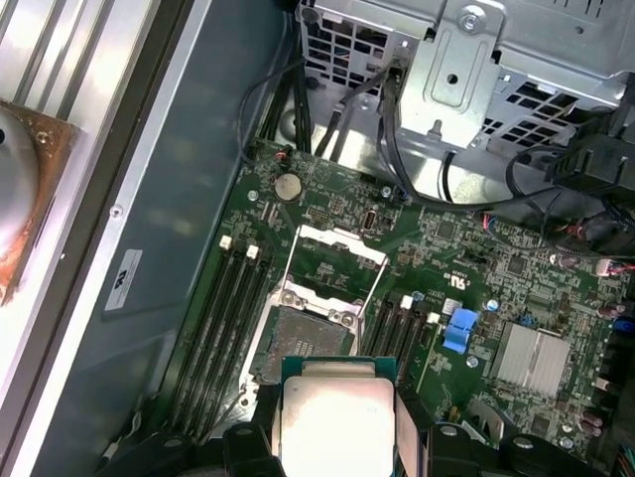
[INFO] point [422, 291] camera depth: 0.293m
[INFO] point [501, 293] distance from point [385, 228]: 0.099m
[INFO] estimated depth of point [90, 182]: 0.147m
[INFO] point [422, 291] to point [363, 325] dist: 0.050m
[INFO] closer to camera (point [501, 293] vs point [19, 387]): point [19, 387]
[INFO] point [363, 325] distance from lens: 0.289m
